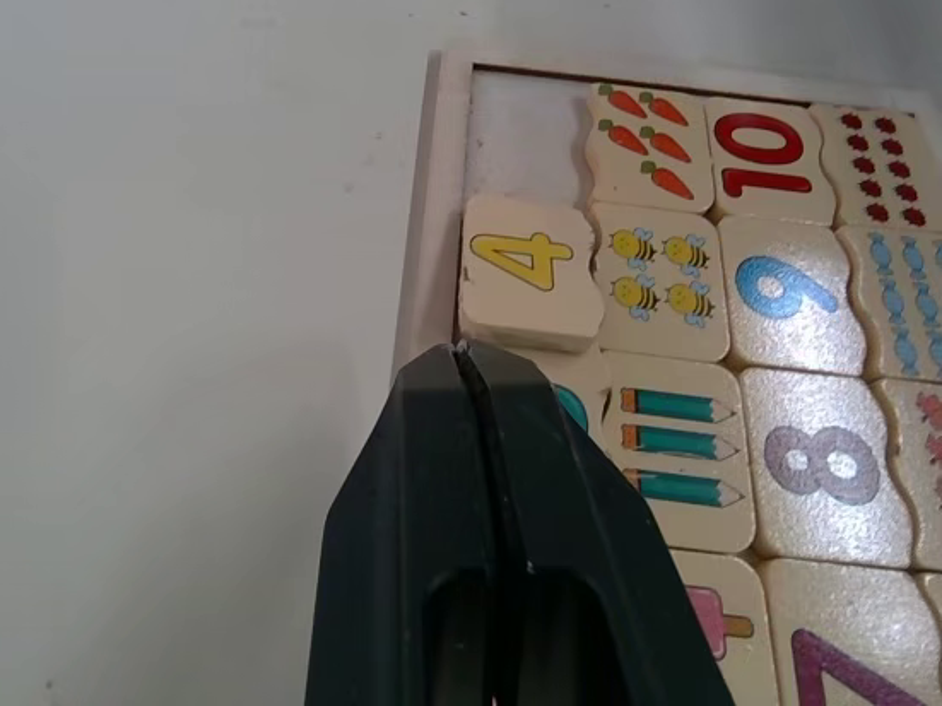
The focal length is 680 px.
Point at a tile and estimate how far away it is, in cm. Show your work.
Pixel: (830, 505)
Edge pixels: (819, 374), (835, 560)
Span in the image = √((835 − 819)² + (560 − 374)²) = 187 px
Physical span ≈ 3.5 cm
Depth = focal length × physical span ÷ span in the image = 680 × 3.5 ÷ 187 = 12.7 cm
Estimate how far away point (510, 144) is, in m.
0.161
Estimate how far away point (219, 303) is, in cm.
13.9
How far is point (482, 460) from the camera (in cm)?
7.0
